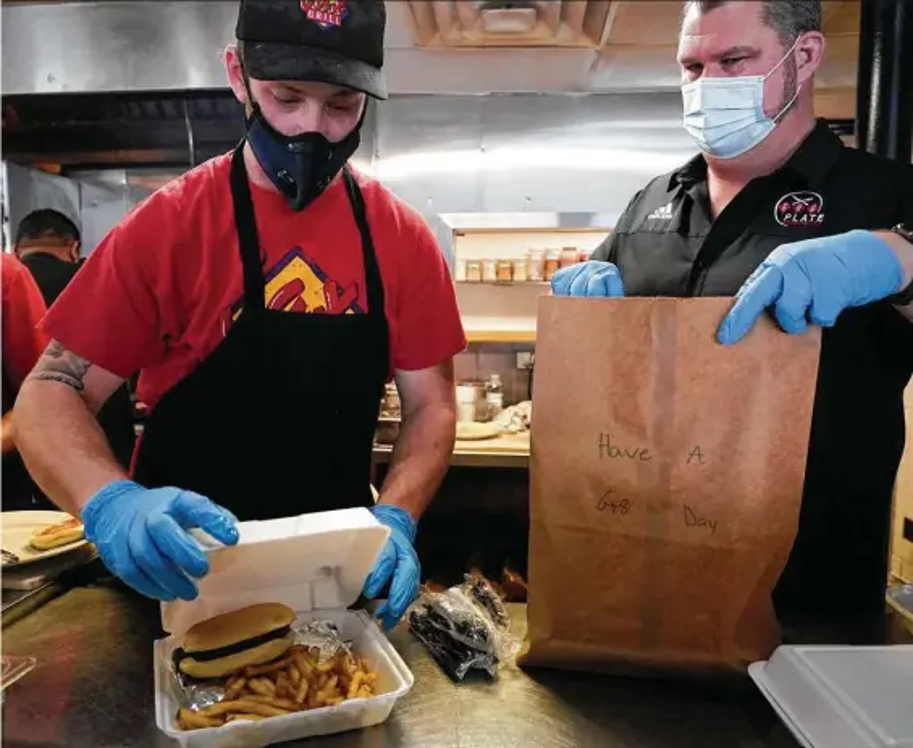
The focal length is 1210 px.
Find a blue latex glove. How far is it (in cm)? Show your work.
Location: (815, 283)
Edges: (719, 327), (894, 254)
Apparent size = sqrt((894 - 719)^2 + (327 - 254)^2) = 190 px
Physical size: about 18.3 cm
Distance from the camera = focal length * physical size / apparent size = 1210 * 18.3 / 190 = 116.5 cm
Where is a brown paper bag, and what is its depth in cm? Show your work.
Location: (663, 485)
Edges: (640, 666), (682, 301)
Apparent size = sqrt((682 - 640)^2 + (666 - 301)^2) = 367 px
Physical size: about 34.7 cm
Distance from the camera = focal length * physical size / apparent size = 1210 * 34.7 / 367 = 114.4 cm
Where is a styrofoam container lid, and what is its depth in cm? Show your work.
Location: (286, 566)
Edges: (162, 605), (388, 533)
Apparent size = sqrt((388 - 162)^2 + (605 - 533)^2) = 237 px
Physical size: about 22.3 cm
Distance from the camera = focal length * physical size / apparent size = 1210 * 22.3 / 237 = 113.9 cm
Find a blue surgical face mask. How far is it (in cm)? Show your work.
Location: (729, 112)
Edges: (687, 131), (799, 86)
Apparent size = sqrt((799 - 687)^2 + (131 - 86)^2) = 121 px
Physical size: about 14.8 cm
Distance from the camera = focal length * physical size / apparent size = 1210 * 14.8 / 121 = 148.0 cm
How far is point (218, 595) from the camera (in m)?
1.175
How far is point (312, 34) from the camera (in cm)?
134.4
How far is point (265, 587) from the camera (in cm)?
117.6
